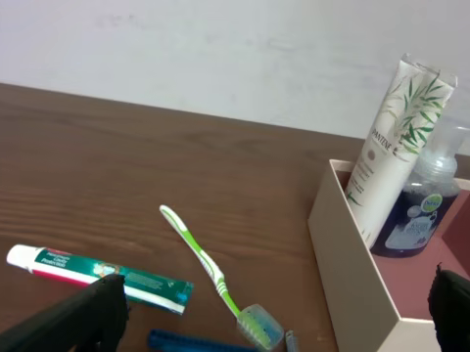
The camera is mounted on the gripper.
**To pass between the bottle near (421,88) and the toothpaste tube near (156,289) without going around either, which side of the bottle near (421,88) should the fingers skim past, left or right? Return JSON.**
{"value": "left"}

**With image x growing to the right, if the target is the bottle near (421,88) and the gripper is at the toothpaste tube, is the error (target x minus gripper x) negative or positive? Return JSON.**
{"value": "positive"}

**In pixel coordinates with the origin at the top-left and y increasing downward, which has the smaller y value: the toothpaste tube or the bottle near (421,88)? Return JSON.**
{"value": "the bottle"}

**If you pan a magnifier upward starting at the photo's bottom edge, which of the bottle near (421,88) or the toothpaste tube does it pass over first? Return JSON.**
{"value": "the toothpaste tube"}

